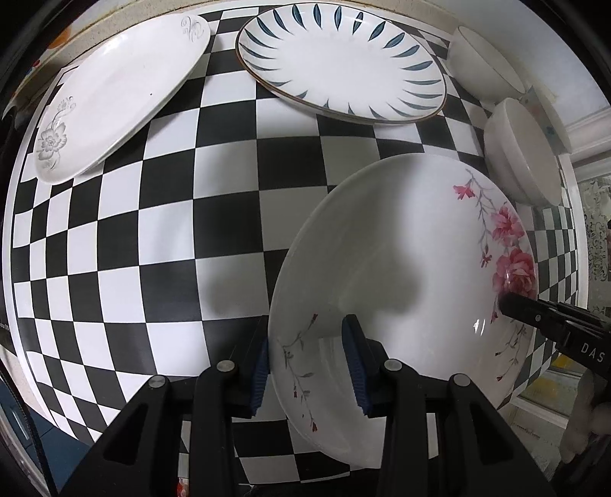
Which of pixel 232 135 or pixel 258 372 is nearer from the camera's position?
pixel 258 372

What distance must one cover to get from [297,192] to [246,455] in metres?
0.17

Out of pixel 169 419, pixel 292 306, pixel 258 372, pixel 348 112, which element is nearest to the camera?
pixel 169 419

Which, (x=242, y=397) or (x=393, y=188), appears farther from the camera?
(x=393, y=188)

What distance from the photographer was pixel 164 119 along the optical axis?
11.2cm

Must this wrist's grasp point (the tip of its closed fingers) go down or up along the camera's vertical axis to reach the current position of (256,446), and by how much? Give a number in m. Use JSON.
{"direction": "down", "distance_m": 0.090}

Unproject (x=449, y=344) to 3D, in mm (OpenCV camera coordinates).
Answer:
(94, 56, 126)

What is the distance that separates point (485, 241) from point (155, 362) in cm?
21.8

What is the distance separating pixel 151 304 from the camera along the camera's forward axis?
0.11m

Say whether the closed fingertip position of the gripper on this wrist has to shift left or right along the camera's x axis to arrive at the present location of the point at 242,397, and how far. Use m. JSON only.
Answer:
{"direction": "left", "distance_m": 0.021}

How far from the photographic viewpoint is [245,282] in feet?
0.39

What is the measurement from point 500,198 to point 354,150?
99mm

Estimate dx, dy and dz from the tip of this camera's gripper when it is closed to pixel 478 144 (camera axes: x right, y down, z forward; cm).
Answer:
(15.4, -13.7, 1.9)

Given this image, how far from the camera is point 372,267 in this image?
0.12 metres

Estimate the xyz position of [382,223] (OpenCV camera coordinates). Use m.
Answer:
(0.038, -0.018, 0.113)

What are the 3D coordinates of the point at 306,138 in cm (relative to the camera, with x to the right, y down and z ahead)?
(0.0, -7.1, 12.5)

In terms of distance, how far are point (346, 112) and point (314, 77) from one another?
38 millimetres

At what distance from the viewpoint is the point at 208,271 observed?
11.4cm

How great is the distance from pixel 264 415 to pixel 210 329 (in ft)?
0.21

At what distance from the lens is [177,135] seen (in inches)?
4.43

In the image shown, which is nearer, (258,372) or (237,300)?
(258,372)

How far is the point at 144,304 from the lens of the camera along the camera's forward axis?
107 millimetres

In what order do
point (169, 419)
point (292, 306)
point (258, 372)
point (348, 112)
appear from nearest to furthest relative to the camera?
point (169, 419), point (258, 372), point (292, 306), point (348, 112)

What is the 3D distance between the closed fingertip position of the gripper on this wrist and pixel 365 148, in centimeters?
11.0

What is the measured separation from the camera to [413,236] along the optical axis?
0.394 ft

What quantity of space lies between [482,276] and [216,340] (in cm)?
17.0

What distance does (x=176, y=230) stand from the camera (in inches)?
4.40
